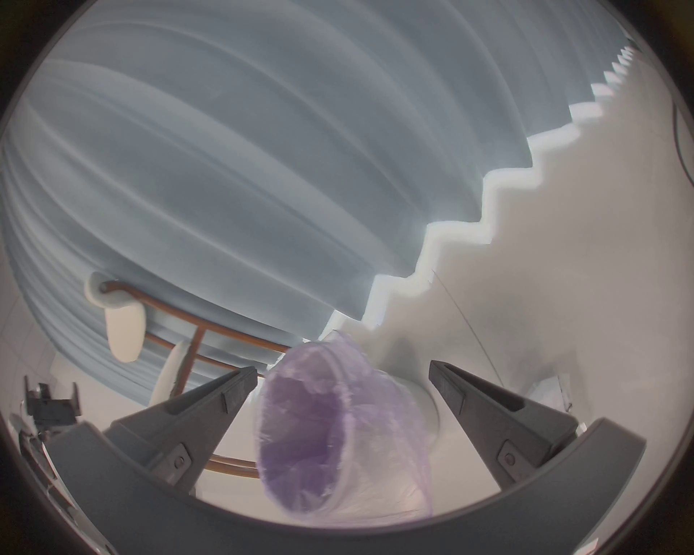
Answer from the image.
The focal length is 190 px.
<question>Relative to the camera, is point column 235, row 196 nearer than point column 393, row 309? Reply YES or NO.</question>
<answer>YES.</answer>
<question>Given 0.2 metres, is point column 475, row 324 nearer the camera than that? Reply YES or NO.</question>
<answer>NO.</answer>
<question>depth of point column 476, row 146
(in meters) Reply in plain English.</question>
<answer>The camera is separated from point column 476, row 146 by 0.317 metres.</answer>
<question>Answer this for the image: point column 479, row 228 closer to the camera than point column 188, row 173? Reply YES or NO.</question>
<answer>NO.</answer>
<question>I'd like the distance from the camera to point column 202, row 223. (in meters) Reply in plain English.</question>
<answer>The estimated depth of point column 202, row 223 from the camera is 0.286 metres.</answer>
